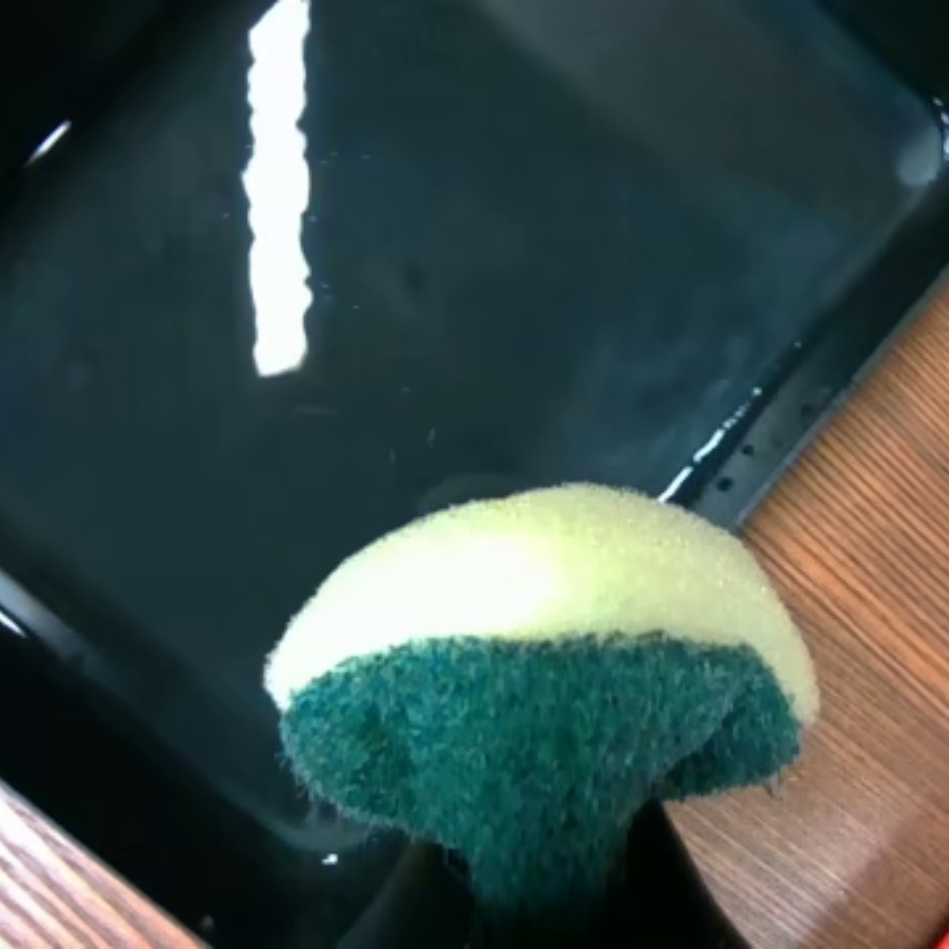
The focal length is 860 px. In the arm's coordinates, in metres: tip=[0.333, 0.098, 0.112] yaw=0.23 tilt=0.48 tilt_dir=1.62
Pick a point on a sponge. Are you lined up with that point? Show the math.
Sponge: at (539, 660)
Going straight down, the gripper lands at: (500, 618)
Error right in the image ~ -0.003 m
Error up in the image ~ 0.021 m (measured parallel to the ground, though from here the point appears below the landing spot)
Image right, in the arm's axes = (cos(yaw), sin(yaw)) = (cos(0.23), sin(0.23)) = (0.974, 0.228)
Image up, in the arm's axes = (-sin(yaw), cos(yaw)) = (-0.228, 0.974)
Move = error right * image right + error up * image up = -0.003 * (0.974, 0.228) + 0.021 * (-0.228, 0.974) = (-0.008, 0.020) m
Target = tip + move = (0.333, 0.098) + (-0.008, 0.020) = (0.325, 0.118) m
Distance to move = sqrt((-0.008)**2 + 0.020**2) = 0.022 m
Lined up (within 0.02 m)? 0.022 >= 0.02, so no
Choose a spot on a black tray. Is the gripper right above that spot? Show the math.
Black tray: at (499, 238)
Going straight down, the gripper lands at: (500, 618)
Error right in the image ~ -0.001 m
Error up in the image ~ 0.096 m
Image right, in the arm's axes = (cos(yaw), sin(yaw)) = (cos(0.23), sin(0.23)) = (0.974, 0.228)
Image up, in the arm's axes = (-sin(yaw), cos(yaw)) = (-0.228, 0.974)
Move = error right * image right + error up * image up = -0.001 * (0.974, 0.228) + 0.096 * (-0.228, 0.974) = (-0.023, 0.093) m
Target = tip + move = (0.333, 0.098) + (-0.023, 0.093) = (0.310, 0.191) m
Distance to move = sqrt((-0.023)**2 + 0.093**2) = 0.096 m
Lined up (within 0.02 m)? 0.096 >= 0.02, so no
